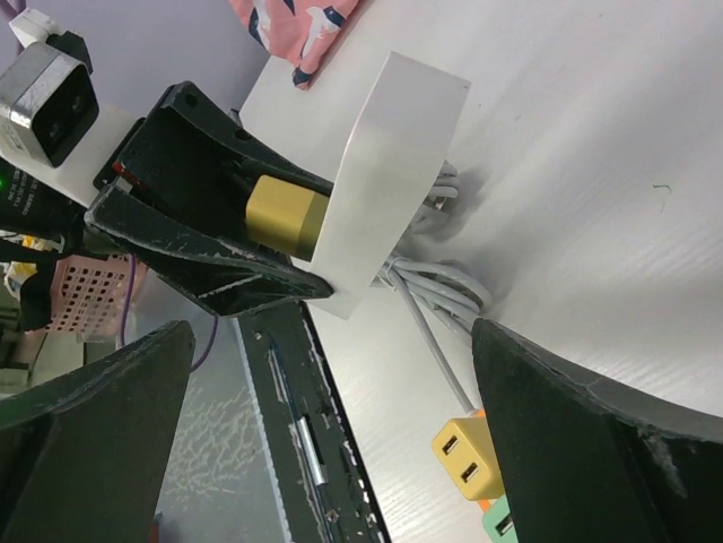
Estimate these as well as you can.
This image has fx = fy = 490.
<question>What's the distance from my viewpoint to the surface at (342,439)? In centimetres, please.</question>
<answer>Estimated at 44.8 centimeters.</answer>
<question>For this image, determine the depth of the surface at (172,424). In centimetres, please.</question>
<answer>Roughly 13.0 centimeters from the viewpoint.</answer>
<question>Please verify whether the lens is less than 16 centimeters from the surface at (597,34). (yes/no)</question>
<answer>no</answer>
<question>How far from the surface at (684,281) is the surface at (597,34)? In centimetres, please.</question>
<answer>About 18.5 centimeters, straight-line.</answer>
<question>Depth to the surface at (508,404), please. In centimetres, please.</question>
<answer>About 12.0 centimeters.</answer>
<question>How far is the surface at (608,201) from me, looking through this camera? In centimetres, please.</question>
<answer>About 31.7 centimeters from the camera.</answer>
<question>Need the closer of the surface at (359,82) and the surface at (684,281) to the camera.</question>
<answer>The surface at (684,281) is closest.</answer>
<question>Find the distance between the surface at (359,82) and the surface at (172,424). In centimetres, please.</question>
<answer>Looks like 50.2 centimeters.</answer>
